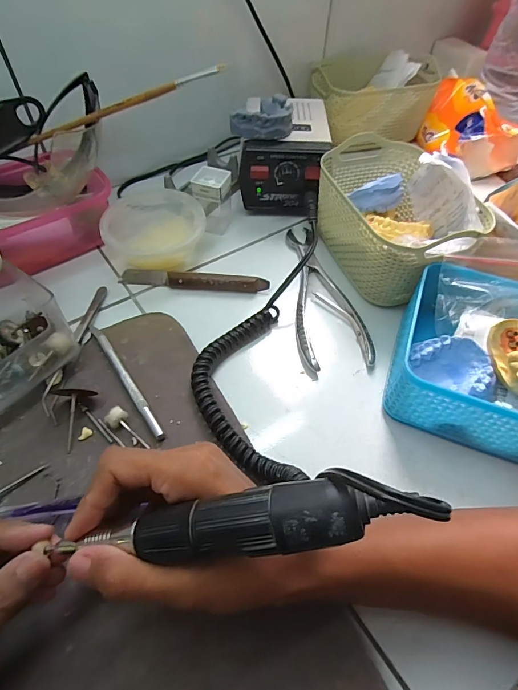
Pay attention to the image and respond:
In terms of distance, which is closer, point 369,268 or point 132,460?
point 132,460

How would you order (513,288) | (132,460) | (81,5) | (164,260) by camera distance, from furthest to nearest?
(81,5) → (164,260) → (513,288) → (132,460)

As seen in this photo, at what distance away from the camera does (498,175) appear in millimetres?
540

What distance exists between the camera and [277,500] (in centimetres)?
17.1

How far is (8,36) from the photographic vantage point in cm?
49.6

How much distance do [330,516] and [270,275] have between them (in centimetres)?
31.4

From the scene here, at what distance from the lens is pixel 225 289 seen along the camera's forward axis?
1.283ft

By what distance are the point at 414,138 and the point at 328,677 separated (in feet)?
2.078

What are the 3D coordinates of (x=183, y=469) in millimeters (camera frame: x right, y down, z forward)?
(-38, 64, 200)

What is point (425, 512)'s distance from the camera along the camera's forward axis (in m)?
0.149

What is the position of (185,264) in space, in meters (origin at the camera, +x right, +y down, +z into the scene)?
(-0.079, -0.086, 0.419)

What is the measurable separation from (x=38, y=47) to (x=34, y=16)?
0.033 meters

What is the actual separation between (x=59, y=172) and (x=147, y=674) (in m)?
0.415

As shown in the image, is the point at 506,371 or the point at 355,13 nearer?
the point at 506,371

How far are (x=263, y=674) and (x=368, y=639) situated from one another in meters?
0.064

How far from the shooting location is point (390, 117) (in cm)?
54.4

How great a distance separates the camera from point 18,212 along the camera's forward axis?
0.357 m

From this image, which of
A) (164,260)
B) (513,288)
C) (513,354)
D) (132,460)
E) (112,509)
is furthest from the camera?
(164,260)

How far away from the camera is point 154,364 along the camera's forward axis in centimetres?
33.9

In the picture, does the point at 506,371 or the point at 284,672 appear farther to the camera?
the point at 506,371

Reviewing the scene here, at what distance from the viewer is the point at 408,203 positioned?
0.439m

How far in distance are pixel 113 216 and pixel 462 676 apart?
460 millimetres

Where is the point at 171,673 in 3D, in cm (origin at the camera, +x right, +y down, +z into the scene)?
(-4.9, 18.5, 21.9)
